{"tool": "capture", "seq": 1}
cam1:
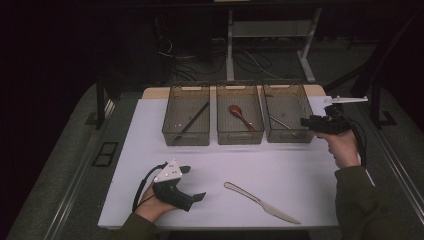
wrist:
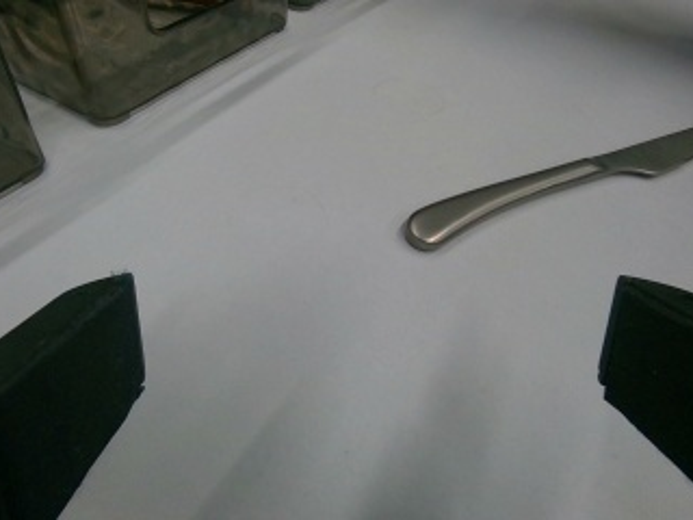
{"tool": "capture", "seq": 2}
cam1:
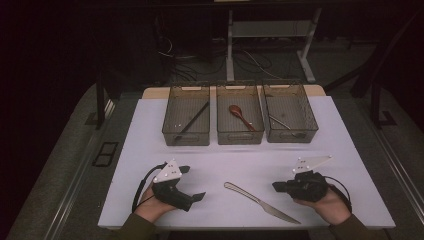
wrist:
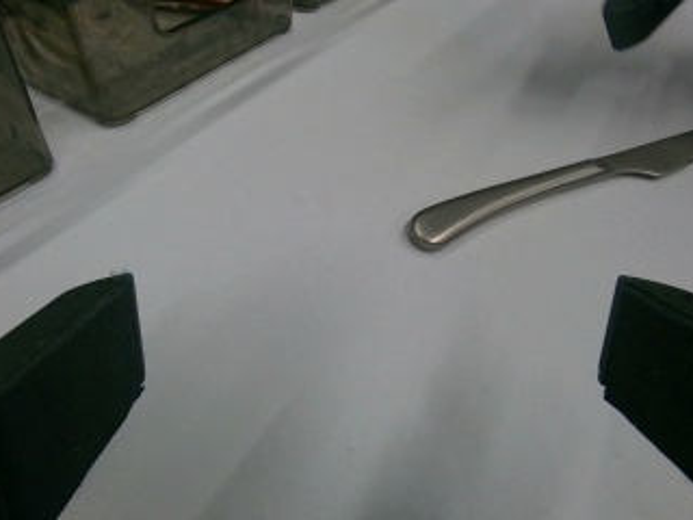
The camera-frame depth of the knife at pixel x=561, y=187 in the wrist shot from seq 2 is 21.8 centimeters.
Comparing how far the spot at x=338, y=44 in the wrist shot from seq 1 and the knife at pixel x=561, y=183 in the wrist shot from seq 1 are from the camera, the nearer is the knife at pixel x=561, y=183 in the wrist shot from seq 1.
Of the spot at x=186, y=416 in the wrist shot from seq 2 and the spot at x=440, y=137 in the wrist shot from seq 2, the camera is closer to the spot at x=186, y=416 in the wrist shot from seq 2.
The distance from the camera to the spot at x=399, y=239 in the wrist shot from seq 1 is 18.8 centimeters.
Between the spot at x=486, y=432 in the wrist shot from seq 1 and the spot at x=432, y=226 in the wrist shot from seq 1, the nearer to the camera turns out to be the spot at x=486, y=432 in the wrist shot from seq 1.
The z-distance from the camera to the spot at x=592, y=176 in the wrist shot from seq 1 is 22.5 centimeters.
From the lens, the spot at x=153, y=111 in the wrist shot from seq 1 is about 22.4 centimeters away.
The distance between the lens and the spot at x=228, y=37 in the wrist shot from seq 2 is 25.1 centimeters.
